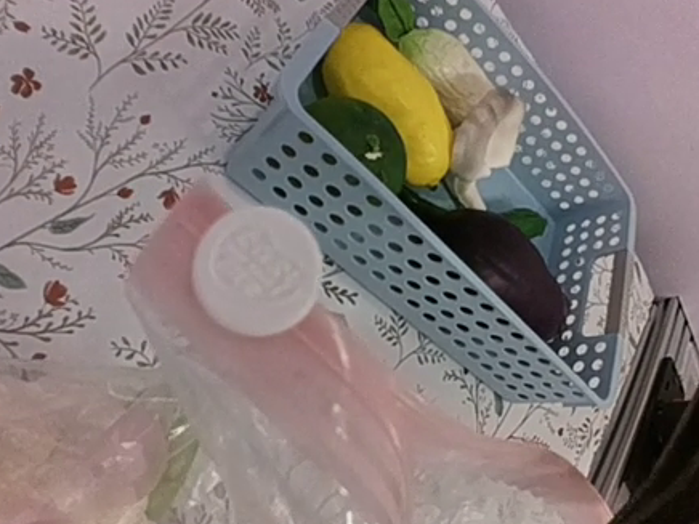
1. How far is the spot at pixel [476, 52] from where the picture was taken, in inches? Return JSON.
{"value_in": 15.1}
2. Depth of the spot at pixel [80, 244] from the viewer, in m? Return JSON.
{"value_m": 0.239}
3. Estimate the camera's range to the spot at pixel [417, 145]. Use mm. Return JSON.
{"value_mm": 331}
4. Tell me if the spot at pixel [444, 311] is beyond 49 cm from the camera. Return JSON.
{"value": false}
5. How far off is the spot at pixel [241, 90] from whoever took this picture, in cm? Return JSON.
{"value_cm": 31.6}
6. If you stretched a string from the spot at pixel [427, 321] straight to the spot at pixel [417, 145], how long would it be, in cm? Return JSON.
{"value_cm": 10.9}
